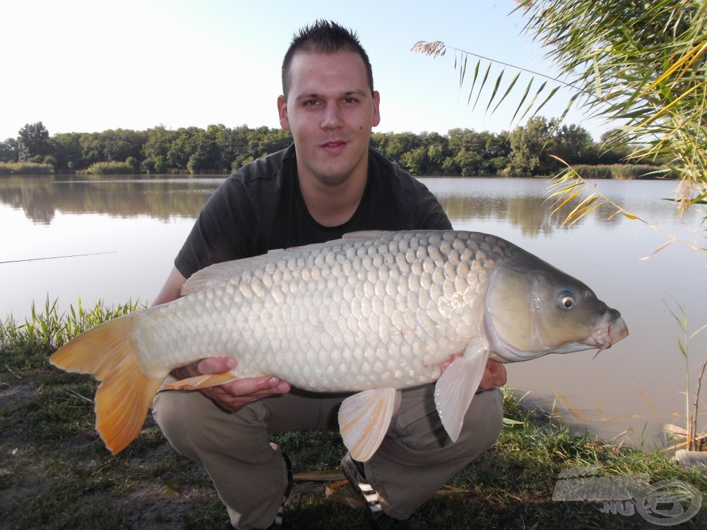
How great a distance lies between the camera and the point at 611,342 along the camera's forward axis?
41.5 inches

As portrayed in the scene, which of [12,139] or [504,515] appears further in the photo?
[12,139]

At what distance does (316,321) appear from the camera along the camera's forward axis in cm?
109

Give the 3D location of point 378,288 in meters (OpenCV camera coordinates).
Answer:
(0.05, 0.05, 1.07)

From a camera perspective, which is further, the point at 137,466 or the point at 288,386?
the point at 137,466

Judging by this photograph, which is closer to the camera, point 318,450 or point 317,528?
point 317,528

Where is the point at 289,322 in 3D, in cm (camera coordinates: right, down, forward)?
(-14, 13, 110)

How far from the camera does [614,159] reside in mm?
19234

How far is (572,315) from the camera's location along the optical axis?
1058 mm

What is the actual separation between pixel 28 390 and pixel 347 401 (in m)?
1.59

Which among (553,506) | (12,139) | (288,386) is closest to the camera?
(288,386)

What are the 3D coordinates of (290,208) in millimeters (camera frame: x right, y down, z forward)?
(-204, -182, 1591)

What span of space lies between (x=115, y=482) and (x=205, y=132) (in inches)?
1264

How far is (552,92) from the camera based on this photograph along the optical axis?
8.33 ft

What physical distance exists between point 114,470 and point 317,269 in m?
1.03

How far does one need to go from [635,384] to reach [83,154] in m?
35.2

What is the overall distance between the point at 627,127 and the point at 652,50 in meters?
0.38

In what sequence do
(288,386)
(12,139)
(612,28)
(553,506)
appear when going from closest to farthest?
1. (288,386)
2. (553,506)
3. (612,28)
4. (12,139)

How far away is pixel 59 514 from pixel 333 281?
1.03 metres

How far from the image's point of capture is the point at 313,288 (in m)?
1.10

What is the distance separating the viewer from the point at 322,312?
3.56 feet

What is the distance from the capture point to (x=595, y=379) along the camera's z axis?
2.78 meters

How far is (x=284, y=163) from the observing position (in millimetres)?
1655
